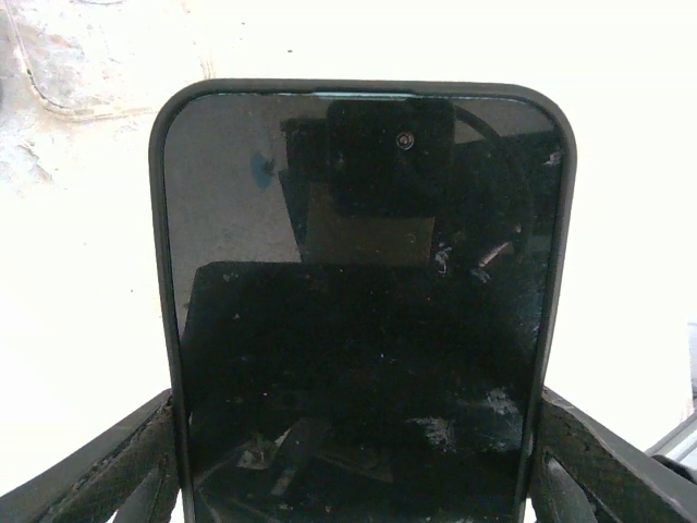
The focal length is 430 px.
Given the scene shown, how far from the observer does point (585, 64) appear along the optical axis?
0.338 metres

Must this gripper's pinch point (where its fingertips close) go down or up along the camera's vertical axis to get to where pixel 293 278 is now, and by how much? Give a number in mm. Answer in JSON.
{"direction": "up", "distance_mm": 30}

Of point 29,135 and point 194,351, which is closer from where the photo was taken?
point 194,351

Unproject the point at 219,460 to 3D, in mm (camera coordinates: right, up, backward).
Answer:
(-27, -42, -91)

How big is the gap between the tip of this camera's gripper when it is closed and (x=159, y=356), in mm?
139

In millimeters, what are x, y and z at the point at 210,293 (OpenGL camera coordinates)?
(-26, -6, -82)

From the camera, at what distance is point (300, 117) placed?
2.91 inches

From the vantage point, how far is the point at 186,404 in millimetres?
87

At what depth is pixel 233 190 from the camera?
7.7 centimetres

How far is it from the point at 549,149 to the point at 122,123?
184 mm

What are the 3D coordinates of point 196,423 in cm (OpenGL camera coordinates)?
(-3.1, -3.3, -8.8)

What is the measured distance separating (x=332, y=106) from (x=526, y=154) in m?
0.036

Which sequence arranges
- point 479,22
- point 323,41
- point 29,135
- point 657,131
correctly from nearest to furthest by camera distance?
point 29,135
point 323,41
point 479,22
point 657,131

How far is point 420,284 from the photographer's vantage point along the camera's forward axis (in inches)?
3.23

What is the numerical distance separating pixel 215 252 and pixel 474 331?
52mm

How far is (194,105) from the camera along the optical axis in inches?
2.92

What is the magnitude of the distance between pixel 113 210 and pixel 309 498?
0.156m

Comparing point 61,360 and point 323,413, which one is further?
point 61,360

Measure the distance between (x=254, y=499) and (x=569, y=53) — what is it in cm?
37.2

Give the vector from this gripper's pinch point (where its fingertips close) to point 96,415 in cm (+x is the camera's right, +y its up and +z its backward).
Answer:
(-11.4, -3.5, -9.4)

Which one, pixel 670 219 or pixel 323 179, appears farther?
pixel 670 219

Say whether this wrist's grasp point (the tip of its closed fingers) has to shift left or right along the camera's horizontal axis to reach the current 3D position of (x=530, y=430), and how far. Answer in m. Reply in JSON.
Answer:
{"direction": "right", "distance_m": 0.036}

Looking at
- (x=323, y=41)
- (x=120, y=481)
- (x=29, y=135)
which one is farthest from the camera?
(x=323, y=41)

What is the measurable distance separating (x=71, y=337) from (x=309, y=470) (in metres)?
0.146

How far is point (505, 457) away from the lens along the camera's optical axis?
0.090 metres

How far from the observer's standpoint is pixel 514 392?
0.284 ft

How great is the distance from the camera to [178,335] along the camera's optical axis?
0.084m
